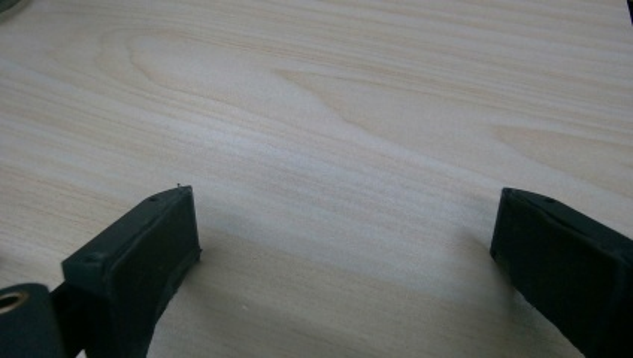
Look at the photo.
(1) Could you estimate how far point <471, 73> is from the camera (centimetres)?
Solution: 13.3 cm
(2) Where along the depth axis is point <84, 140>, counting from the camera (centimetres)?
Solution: 11.9 cm
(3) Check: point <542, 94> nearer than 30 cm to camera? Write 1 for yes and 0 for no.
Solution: 1
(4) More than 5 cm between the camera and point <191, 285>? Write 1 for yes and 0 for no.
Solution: 1
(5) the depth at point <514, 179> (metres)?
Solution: 0.109 m
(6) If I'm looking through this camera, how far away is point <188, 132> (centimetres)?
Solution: 12.0 cm
